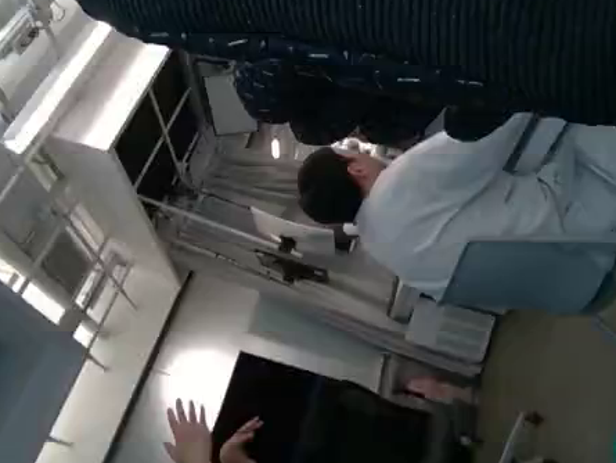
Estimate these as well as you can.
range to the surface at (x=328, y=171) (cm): 128.2
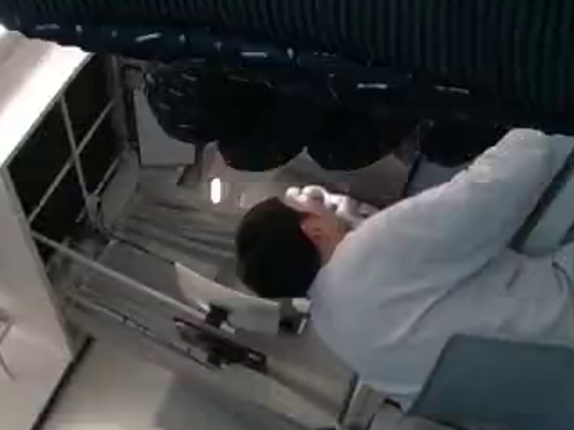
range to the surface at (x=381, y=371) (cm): 107.9
